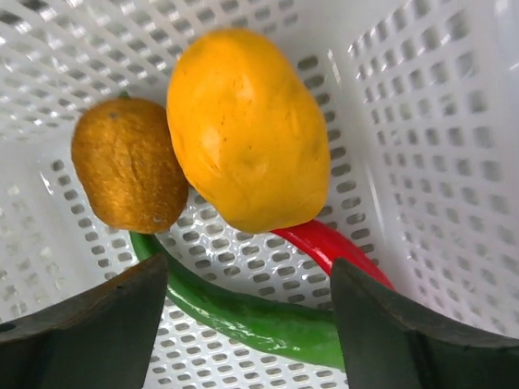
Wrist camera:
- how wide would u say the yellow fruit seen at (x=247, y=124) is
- ~0.060 metres.
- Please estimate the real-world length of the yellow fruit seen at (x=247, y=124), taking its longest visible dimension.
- ~0.085 metres.
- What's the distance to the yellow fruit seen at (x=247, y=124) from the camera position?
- ~0.136 metres.
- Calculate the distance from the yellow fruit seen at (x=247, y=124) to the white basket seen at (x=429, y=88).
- ~0.064 metres.
